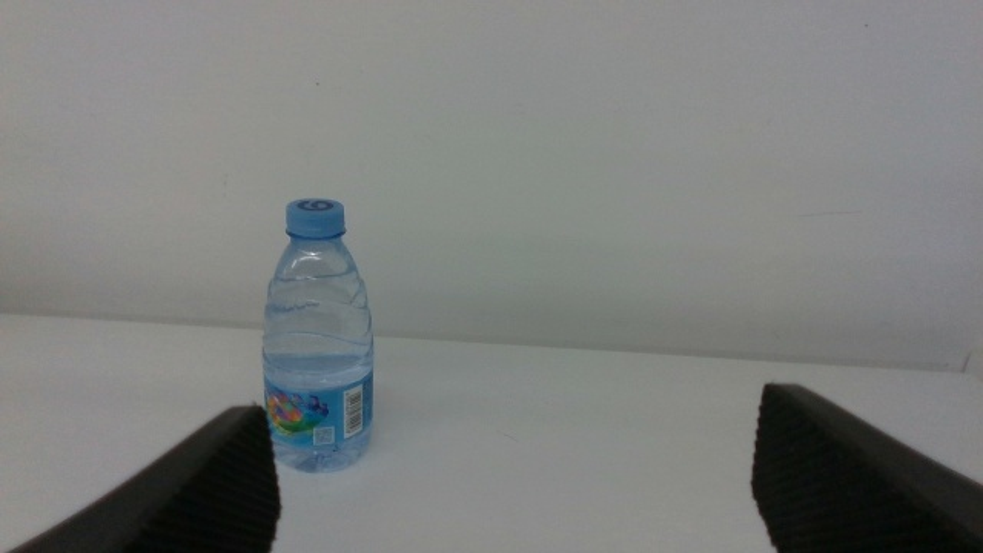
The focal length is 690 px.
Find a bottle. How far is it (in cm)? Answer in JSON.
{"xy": [318, 320], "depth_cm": 41.7}
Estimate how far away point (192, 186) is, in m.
0.634
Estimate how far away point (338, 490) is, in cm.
41.9
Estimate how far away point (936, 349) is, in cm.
69.3
